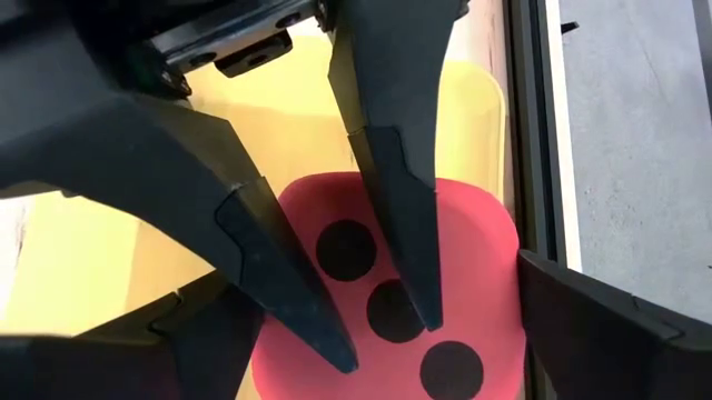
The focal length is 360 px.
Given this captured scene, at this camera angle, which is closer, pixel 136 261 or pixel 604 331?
pixel 604 331

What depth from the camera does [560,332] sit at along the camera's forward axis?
8.3cm

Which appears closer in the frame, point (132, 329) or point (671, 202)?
point (132, 329)

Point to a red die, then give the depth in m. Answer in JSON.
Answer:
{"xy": [467, 256], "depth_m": 0.097}

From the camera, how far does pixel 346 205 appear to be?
0.10 meters

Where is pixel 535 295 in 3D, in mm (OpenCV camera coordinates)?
(45, 24, 91)

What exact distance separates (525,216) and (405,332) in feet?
0.53

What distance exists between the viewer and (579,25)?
1.31m

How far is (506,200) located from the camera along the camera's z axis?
0.23 m

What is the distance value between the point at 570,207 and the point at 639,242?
1.29m

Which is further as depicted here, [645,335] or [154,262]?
[154,262]

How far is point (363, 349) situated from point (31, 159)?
8.2 centimetres

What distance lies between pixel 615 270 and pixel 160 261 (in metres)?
1.39

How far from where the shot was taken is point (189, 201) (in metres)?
0.07

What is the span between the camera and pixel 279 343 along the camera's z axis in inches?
3.92

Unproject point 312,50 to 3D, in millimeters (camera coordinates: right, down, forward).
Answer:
(-29, -96, 232)

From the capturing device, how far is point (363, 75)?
64 mm

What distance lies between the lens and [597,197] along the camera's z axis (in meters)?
1.22
